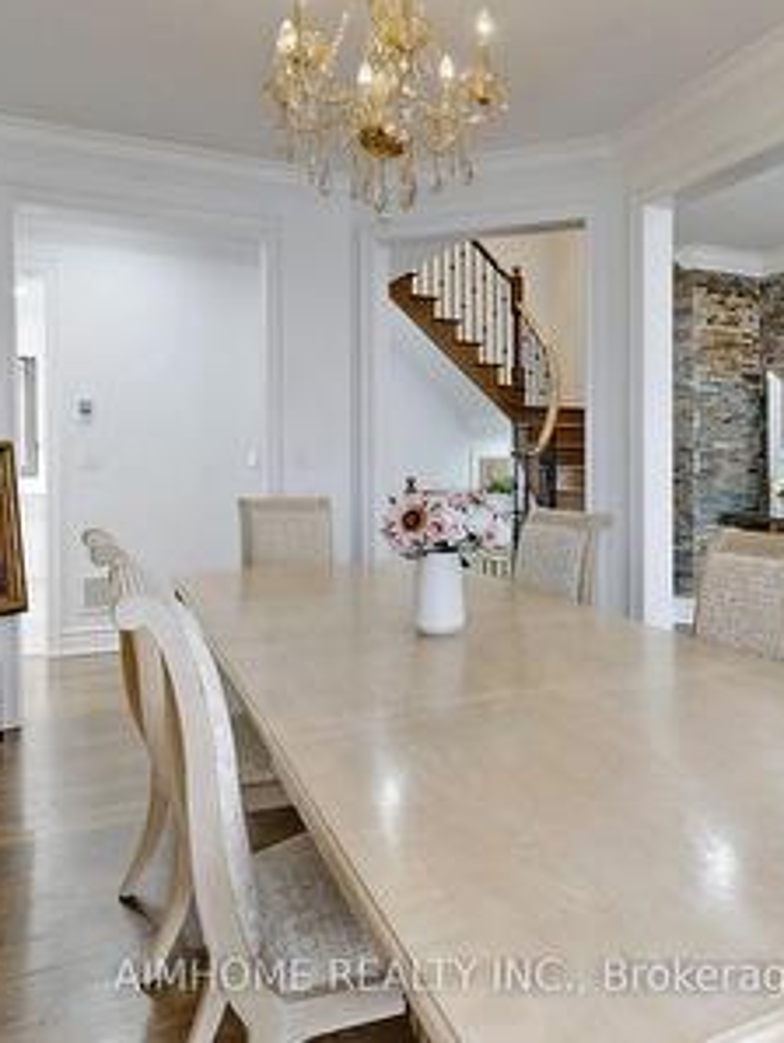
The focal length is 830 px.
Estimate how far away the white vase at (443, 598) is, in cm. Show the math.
Opposite edges: (439, 551), (439, 636)
Actual size ≈ 20.9 cm
Size in the image = 636 − 551 = 85 px
Distance = focal length × actual size ÷ size in the image = 830 × 20.9 ÷ 85 = 204.1 cm
